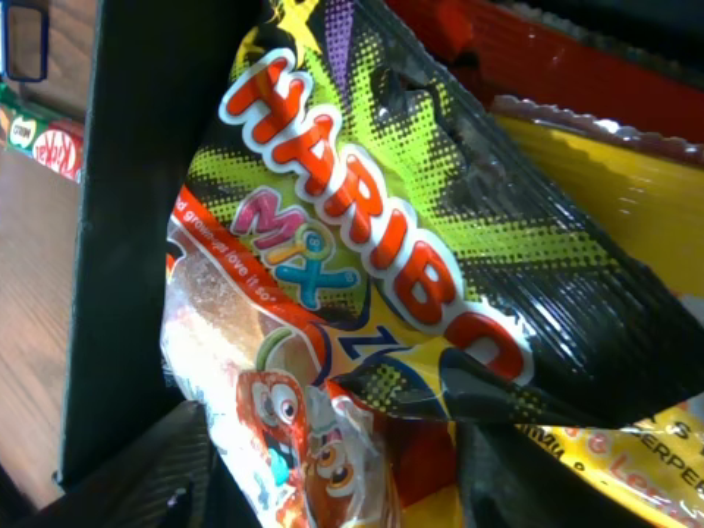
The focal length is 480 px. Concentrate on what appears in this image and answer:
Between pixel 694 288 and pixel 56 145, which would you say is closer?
pixel 694 288

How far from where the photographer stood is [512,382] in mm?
83

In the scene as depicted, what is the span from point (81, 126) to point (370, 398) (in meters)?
0.225

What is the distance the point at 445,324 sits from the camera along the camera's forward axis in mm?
93

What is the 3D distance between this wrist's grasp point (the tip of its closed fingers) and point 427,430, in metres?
0.035

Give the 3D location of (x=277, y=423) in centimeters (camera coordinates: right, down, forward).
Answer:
(-1.4, 3.1, 9.1)

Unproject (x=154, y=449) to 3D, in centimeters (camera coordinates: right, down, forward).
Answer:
(-3.1, 2.9, 7.3)

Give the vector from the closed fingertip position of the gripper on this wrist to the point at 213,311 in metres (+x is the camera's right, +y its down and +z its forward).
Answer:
(-0.025, -0.024, 0.007)

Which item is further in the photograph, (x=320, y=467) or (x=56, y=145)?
(x=56, y=145)

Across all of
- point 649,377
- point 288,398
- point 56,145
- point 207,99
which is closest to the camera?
point 649,377

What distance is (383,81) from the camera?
94 mm

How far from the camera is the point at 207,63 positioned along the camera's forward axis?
0.118m

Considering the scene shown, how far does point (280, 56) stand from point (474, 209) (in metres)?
0.060

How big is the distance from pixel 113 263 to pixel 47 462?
1.124 feet

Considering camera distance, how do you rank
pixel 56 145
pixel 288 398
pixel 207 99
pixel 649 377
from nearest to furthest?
pixel 649 377
pixel 288 398
pixel 207 99
pixel 56 145

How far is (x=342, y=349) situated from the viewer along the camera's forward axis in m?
0.094

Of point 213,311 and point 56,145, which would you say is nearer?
point 213,311

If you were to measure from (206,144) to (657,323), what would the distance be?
0.101 m

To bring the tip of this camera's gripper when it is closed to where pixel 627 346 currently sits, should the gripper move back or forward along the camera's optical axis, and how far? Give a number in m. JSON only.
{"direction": "back", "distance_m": 0.023}

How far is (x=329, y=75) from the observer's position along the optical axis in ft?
0.340

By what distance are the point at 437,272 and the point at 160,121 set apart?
0.078 metres

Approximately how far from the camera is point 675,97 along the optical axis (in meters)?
0.091

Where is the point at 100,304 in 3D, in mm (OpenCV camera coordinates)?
(-70, 11, 127)

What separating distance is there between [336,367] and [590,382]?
0.043m

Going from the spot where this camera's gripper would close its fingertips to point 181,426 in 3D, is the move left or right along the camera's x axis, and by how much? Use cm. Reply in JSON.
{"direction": "left", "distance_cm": 2.5}

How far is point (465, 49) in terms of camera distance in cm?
10.1

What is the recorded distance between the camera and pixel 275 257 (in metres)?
0.106
